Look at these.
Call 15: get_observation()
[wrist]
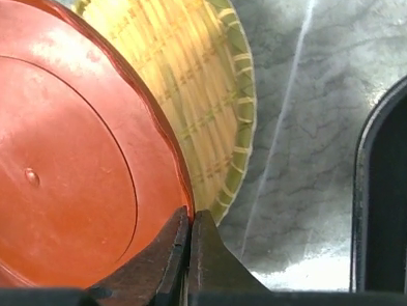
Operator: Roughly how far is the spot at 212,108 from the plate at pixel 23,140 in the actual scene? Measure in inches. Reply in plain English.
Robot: About 3.6 inches apart.
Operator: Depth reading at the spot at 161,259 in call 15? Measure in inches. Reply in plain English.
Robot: Close to 3.7 inches.
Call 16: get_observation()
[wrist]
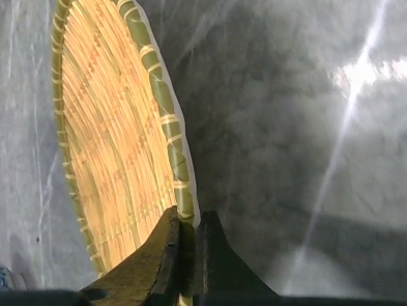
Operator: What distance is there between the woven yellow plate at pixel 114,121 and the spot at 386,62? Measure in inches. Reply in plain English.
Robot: About 5.5 inches, straight-line.
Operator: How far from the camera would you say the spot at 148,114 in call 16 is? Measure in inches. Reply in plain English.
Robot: Its depth is about 7.2 inches.
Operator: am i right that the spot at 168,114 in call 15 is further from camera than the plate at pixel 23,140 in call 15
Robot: yes
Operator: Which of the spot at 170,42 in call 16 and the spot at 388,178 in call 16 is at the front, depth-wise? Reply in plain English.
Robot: The spot at 388,178 in call 16 is closest.
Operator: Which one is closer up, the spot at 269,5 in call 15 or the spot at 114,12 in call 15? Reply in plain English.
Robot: The spot at 269,5 in call 15 is closest.
